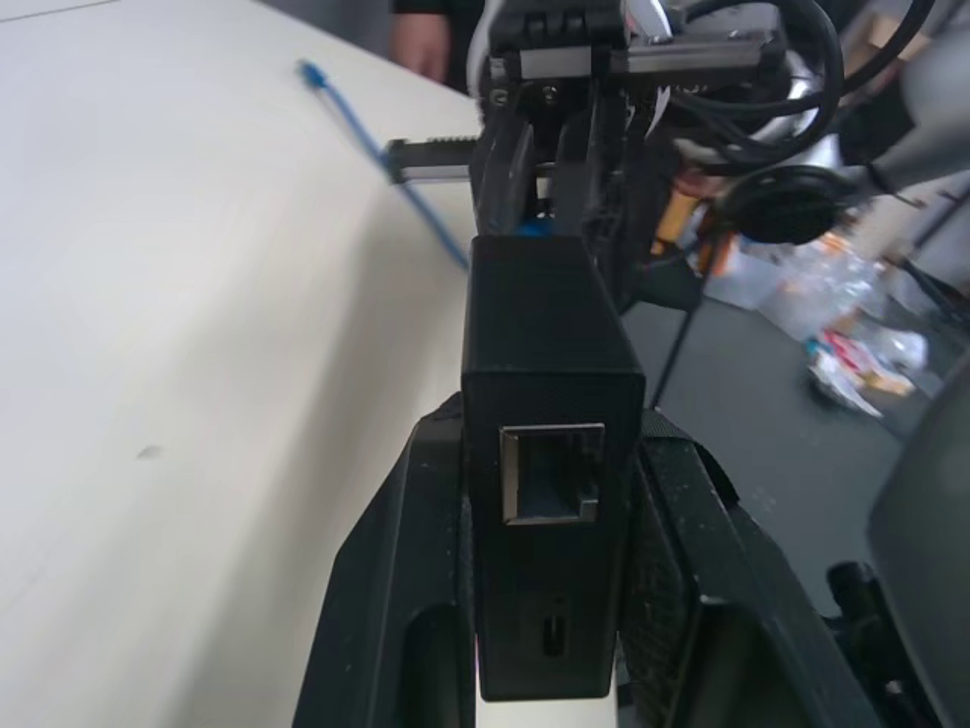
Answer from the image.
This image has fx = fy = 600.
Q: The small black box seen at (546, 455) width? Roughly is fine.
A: 2 cm
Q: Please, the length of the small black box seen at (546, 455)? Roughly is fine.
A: 7 cm
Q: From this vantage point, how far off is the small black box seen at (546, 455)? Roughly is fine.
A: 7 cm
